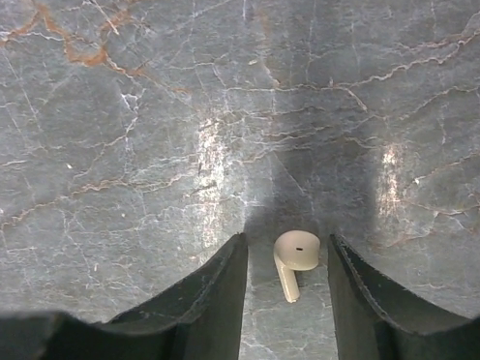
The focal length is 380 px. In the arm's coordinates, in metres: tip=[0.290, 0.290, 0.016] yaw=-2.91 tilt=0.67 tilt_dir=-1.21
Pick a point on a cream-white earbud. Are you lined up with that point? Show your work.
Cream-white earbud: at (297, 248)
Where the gripper would land if lowered straight down: (287, 244)
Error right in the image ≈ 0.005 m
Error up in the image ≈ -0.001 m
Image right, in the arm's axes = (cos(yaw), sin(yaw)) = (cos(-2.91), sin(-2.91)) = (-0.973, -0.230)
Image up, in the arm's axes = (-sin(yaw), cos(yaw)) = (0.230, -0.973)
Move = error right · image right + error up · image up = 0.005 · (-0.973, -0.230) + (-0.001) · (0.230, -0.973) = (-0.005, 0.000) m
New position = tip + move = (0.290, 0.290) + (-0.005, 0.000) = (0.285, 0.290) m
Distance to move = √((-0.005)² + 0.000²) = 0.005 m
Lined up (within 0.02 m)? 0.005 < 0.02, so yes
